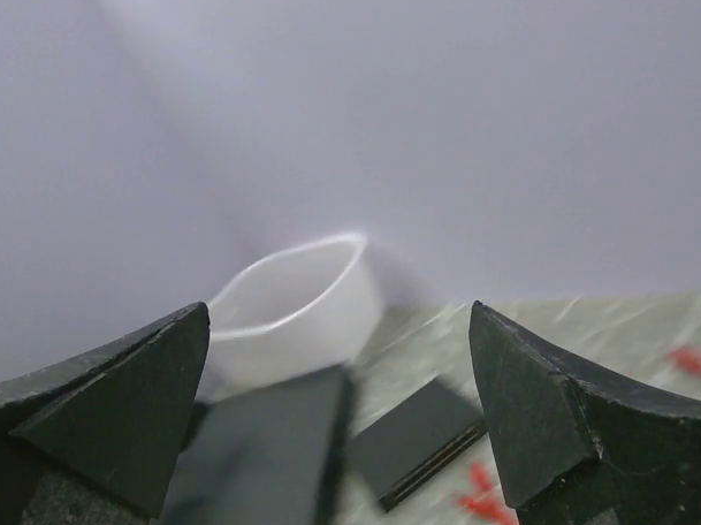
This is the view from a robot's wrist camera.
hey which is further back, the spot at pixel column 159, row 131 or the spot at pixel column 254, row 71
the spot at pixel column 159, row 131
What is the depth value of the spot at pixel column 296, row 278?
942 mm
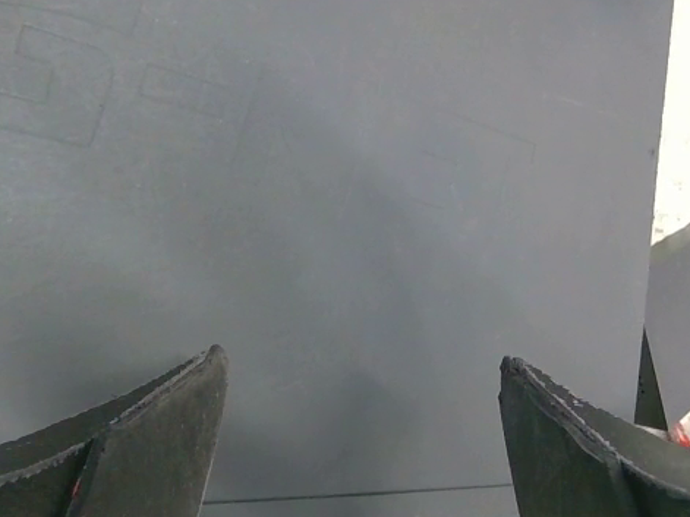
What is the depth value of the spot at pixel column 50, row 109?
164 mm
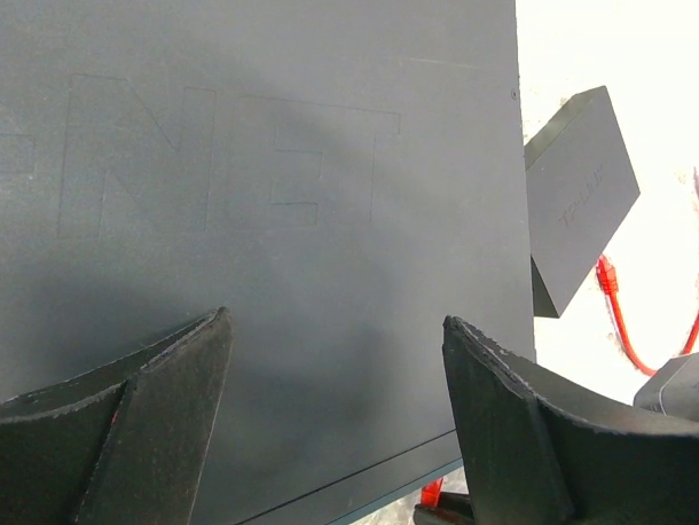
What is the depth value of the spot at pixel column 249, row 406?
158 mm
